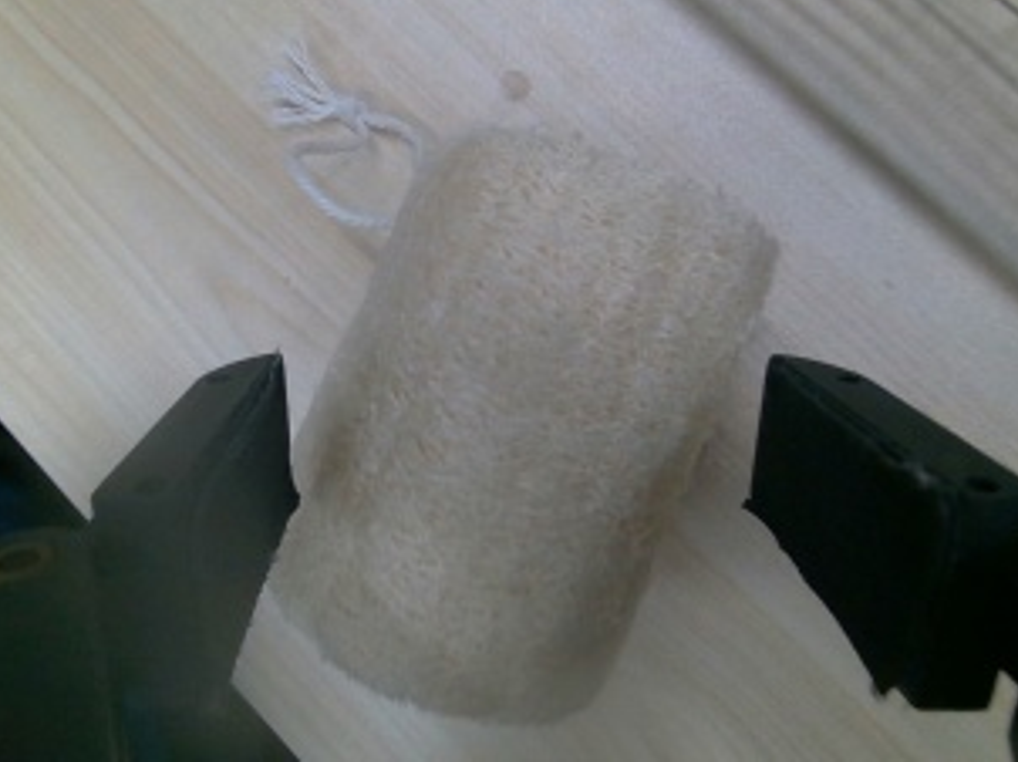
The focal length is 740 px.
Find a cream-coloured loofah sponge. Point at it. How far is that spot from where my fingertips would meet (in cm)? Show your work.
Where the fingertips would meet: at (515, 399), depth ≈ 11.2 cm
Cream-coloured loofah sponge: at (510, 419), depth ≈ 9.7 cm
Ahead = object depth - fingertip depth = 9.7 - 11.2 = -1.5 cm
Right of the fingertips ≈ -0.2 cm
Down from the fingertips ≈ 0.2 cm
Distance = √(ahead² + right² + down²) = √((-1.5)² + (-0.2)² + 0.2²) = 1.5 cm
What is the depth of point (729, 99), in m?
0.141
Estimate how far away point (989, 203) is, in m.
0.132
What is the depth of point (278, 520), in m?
0.090
